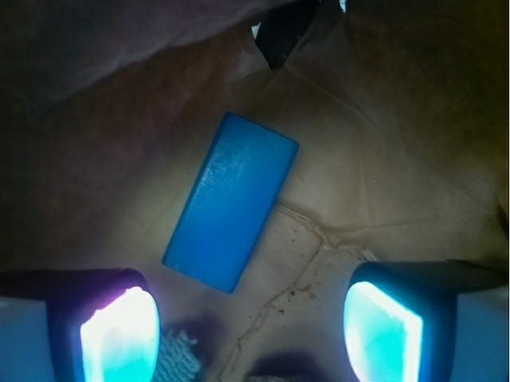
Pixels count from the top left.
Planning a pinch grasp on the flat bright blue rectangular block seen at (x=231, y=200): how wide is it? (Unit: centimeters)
Something like 2.9 centimeters.
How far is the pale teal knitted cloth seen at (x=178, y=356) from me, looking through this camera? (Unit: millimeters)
Depth: 104 millimeters.
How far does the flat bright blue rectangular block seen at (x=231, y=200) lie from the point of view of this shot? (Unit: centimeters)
That's 9.5 centimeters.
